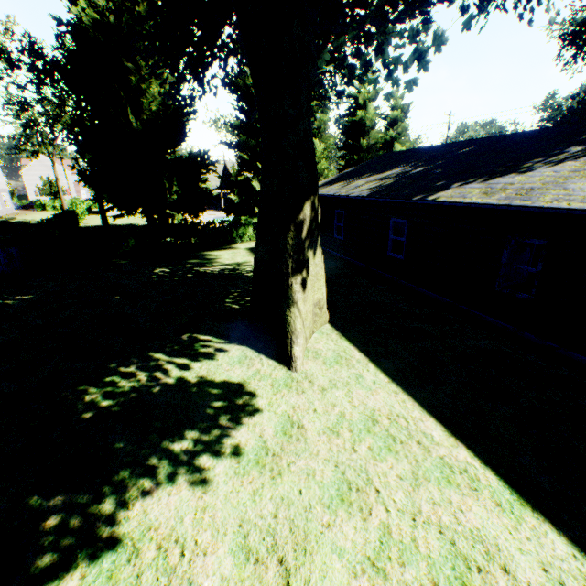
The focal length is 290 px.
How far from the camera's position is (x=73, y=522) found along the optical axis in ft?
12.9

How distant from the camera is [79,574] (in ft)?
11.2

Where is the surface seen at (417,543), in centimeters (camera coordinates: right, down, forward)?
(154, 308, 360)

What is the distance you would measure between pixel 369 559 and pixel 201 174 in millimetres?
27732

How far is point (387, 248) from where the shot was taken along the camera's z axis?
1298 centimetres

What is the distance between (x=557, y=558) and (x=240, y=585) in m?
3.68

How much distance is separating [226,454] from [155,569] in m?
1.62

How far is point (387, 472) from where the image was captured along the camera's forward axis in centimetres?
448

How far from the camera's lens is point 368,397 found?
19.8 feet

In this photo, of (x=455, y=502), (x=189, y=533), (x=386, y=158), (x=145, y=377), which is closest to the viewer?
(x=189, y=533)

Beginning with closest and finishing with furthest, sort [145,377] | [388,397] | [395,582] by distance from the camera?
[395,582] → [388,397] → [145,377]

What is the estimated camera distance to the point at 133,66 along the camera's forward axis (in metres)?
19.9

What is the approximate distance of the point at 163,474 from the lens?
14.9 feet

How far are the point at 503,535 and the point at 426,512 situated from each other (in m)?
0.88

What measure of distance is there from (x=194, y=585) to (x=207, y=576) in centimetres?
15

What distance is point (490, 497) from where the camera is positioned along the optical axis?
4094 millimetres

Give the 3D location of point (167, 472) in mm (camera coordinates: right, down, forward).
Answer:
(-1974, 2806, 4594)

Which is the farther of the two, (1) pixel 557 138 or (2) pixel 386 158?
(2) pixel 386 158

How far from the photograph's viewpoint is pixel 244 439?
5145 mm

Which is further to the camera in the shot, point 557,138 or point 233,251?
point 233,251

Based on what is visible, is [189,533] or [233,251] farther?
[233,251]

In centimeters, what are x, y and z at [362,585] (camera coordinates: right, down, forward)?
(76, 324, 324)

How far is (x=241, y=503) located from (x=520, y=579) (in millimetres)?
3375
